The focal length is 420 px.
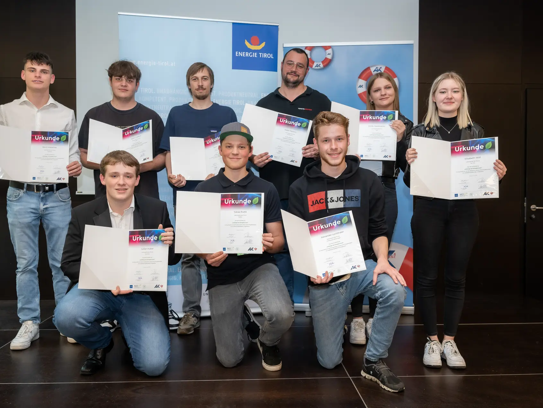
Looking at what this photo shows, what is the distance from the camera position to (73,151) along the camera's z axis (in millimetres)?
3362

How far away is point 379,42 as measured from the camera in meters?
4.13

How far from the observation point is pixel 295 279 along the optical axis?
4259mm

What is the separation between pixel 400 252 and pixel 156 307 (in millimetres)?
2515

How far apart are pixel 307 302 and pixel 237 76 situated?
231 cm

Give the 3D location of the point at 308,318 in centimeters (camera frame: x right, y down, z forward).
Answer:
(35, 109, 402)

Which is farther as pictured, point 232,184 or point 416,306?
point 416,306

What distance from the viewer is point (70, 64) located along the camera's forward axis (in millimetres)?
4780

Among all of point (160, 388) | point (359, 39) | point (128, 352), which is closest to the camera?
point (160, 388)

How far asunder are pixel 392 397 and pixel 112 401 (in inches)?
61.9

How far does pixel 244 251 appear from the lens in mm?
2681

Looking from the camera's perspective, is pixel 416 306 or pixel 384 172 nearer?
pixel 384 172

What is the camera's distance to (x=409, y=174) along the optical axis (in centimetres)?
299

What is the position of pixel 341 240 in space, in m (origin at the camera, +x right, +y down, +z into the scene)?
(0.42, 0.22, 2.50)

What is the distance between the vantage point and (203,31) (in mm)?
3922

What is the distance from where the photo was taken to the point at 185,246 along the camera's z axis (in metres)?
2.64

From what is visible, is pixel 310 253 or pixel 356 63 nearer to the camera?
pixel 310 253

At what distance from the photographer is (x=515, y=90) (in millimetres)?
5185

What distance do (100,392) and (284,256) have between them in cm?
178

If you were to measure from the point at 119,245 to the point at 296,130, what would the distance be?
1.64 m

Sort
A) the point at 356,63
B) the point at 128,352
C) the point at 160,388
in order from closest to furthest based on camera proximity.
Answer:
the point at 160,388, the point at 128,352, the point at 356,63

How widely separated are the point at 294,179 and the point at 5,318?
10.1 feet

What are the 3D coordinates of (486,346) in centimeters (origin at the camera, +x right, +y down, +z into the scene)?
(163, 108, 323)
